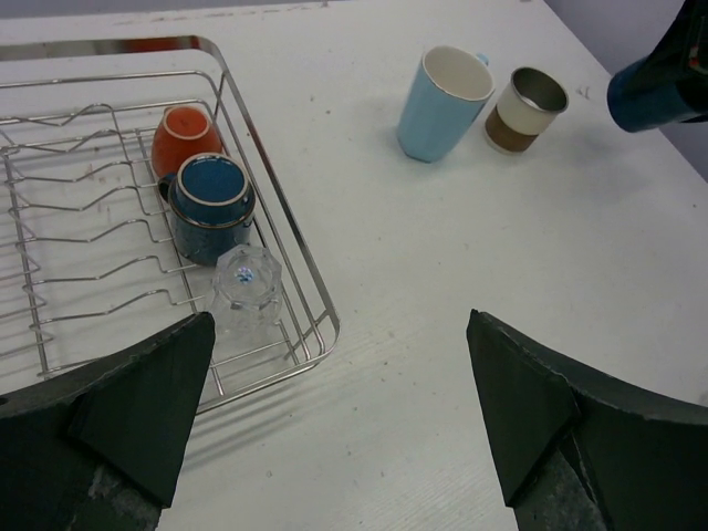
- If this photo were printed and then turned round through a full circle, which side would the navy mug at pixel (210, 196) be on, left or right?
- left
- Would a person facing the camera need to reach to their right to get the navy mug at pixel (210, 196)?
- yes
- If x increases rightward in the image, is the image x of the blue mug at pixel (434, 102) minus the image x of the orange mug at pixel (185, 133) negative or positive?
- positive
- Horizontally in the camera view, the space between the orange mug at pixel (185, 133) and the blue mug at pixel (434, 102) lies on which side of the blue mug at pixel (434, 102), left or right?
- left
